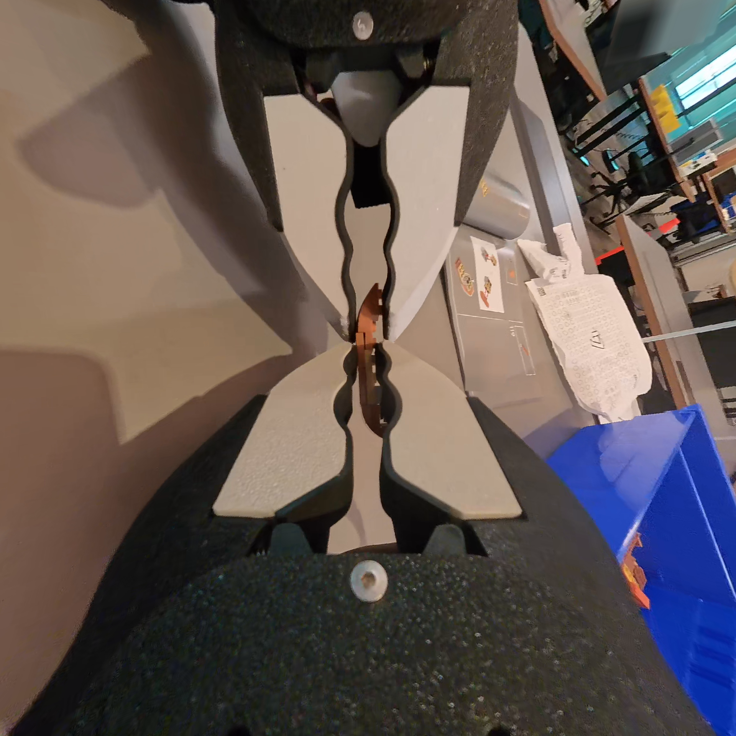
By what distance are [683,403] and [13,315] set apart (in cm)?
178.0

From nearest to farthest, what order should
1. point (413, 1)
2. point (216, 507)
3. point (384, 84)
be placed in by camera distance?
1. point (216, 507)
2. point (413, 1)
3. point (384, 84)

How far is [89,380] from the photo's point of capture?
0.13m

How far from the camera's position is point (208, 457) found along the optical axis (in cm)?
7.4

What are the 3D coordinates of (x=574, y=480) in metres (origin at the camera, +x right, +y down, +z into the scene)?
(0.156, 0.085, 0.234)

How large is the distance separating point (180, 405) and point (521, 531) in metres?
0.15

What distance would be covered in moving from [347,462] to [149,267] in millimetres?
146

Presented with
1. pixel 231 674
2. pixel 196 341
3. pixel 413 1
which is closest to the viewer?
pixel 231 674

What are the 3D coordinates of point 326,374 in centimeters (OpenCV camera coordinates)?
(-1.4, 0.2, 10.4)

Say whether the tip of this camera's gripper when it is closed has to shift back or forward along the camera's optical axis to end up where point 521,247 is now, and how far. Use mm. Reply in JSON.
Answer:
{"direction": "forward", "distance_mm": 247}

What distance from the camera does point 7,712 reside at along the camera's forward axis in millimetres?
98

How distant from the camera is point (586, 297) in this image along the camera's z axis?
16.43 inches

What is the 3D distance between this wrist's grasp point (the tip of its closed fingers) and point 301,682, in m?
0.12

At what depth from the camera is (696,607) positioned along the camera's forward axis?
31.3 cm

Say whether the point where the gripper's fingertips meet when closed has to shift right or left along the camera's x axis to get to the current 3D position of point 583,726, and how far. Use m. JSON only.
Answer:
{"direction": "right", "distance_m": 0.026}

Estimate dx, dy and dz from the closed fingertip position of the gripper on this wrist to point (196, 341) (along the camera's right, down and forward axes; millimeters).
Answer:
(-86, -4, 11)

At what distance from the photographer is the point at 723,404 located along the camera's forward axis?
3.79 m

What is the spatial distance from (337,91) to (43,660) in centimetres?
22.5

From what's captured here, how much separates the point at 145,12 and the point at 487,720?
32.3 centimetres

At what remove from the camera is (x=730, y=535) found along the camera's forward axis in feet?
0.97

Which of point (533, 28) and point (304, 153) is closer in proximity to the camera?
point (304, 153)

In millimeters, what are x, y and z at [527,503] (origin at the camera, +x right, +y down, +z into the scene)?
(34, 29, 66)

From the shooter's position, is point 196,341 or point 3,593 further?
point 196,341

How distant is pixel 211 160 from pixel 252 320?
3.93 inches

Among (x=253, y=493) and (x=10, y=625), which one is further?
(x=10, y=625)

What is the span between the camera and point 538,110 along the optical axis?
578mm

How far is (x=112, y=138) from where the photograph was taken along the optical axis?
0.15 metres
